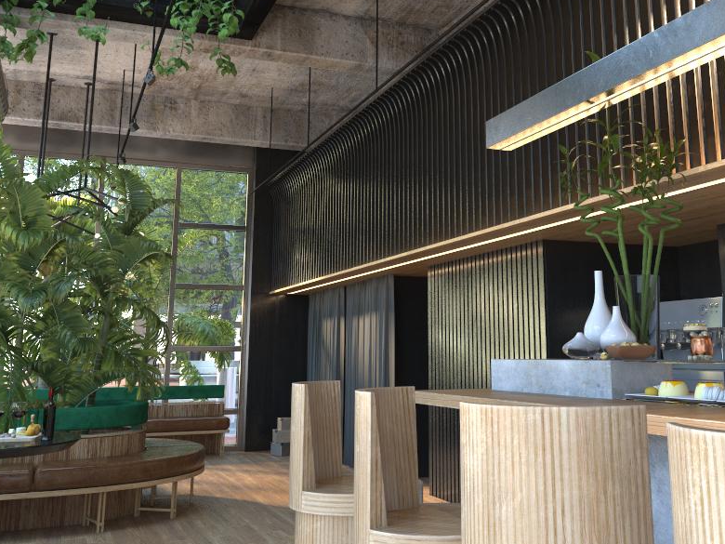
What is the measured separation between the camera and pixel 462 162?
601cm

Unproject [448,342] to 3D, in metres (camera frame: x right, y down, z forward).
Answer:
(0.76, 0.61, 7.31)

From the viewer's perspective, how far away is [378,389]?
9.67 feet

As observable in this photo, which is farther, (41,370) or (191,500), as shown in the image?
(191,500)

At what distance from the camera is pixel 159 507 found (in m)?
7.28

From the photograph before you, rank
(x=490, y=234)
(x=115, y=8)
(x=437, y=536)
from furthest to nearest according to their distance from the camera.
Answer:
(x=115, y=8) → (x=490, y=234) → (x=437, y=536)

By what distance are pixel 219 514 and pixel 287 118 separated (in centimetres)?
575

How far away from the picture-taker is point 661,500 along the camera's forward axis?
3.02 m

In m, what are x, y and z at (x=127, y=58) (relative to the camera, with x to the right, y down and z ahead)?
(-2.60, -2.37, 9.15)

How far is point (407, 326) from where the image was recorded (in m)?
8.74

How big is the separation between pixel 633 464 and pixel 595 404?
47.2 inches

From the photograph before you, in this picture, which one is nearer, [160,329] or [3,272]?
[3,272]

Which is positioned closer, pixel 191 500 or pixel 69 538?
pixel 69 538

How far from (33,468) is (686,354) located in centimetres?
479

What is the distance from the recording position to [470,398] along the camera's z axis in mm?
3594

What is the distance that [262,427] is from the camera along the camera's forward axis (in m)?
11.3

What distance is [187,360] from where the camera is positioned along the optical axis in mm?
11255

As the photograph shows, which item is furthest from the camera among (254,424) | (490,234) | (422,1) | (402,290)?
(254,424)

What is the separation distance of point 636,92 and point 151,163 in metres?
8.85

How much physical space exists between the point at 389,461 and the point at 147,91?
8.44 meters

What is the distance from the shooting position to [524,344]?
20.0 feet

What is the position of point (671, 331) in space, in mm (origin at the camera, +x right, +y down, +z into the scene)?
(2142, 416, 5664)

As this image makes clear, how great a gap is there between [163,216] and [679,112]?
8563mm
